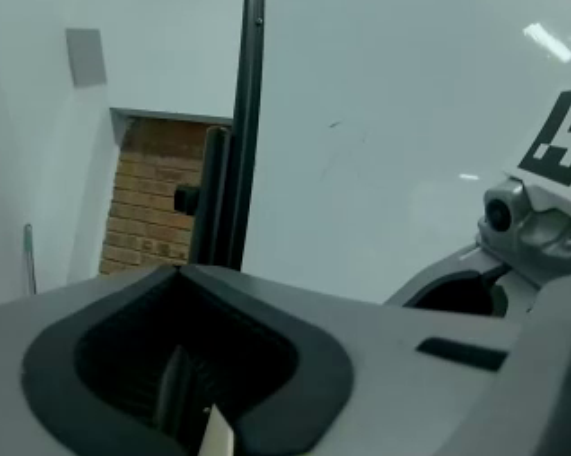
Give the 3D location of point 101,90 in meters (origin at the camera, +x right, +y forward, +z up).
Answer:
(-0.608, 0.687, 0.450)

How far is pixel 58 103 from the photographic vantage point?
1.986ft

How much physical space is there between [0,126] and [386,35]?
834mm

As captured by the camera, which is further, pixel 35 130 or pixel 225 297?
pixel 35 130

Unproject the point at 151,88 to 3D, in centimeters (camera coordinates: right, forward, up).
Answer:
(-45.1, 78.3, 48.2)

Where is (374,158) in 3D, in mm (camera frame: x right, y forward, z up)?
(76, 236, 54)

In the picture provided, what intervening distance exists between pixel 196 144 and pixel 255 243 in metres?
0.882

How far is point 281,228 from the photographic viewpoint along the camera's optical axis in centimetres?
21.4

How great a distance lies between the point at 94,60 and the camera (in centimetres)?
60.9

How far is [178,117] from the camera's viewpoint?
0.855 meters

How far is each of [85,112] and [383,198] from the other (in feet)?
3.030

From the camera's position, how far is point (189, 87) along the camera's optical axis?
0.822 meters

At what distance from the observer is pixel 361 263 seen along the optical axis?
236mm

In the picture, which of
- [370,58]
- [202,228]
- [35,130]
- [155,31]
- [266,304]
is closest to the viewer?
[266,304]

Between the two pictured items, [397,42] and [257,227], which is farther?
[397,42]

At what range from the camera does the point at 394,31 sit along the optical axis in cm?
24.4

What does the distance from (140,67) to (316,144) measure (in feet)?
2.991

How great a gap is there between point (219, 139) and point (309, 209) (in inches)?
3.43

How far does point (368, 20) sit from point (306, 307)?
28.3 cm

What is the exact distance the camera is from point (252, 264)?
0.684 feet

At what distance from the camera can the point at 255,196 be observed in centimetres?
20.7

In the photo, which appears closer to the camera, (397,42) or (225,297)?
(225,297)

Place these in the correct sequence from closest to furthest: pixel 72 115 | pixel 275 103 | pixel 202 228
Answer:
pixel 202 228 → pixel 275 103 → pixel 72 115
